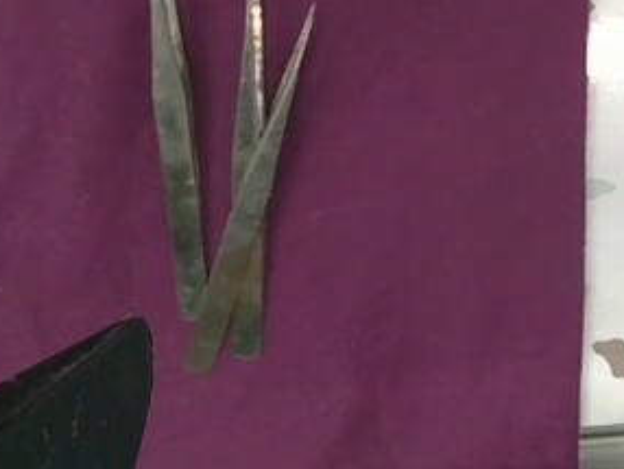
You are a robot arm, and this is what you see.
**Question:** How far does the spot at (x=526, y=199) lie from the point of view of this shot?
Options: 265 mm | 578 mm | 1259 mm
**Answer:** 265 mm

**Question:** Work out how much farther the spot at (x=223, y=428) lies from the camera than the spot at (x=145, y=352) does.
Options: 711 mm | 76 mm | 337 mm | 160 mm
**Answer:** 160 mm

**Question:** Where along the depth axis is the spot at (x=518, y=121), counting from the camera?
Options: 254 mm | 516 mm
**Answer:** 254 mm

**Question:** At what distance from the camera does the spot at (x=193, y=155) appear?
Options: 261 mm | 394 mm | 596 mm | 900 mm
**Answer:** 261 mm

**Question:** Less than 200 mm between the lens and the spot at (x=450, y=343)?
Options: No | Yes
**Answer:** No

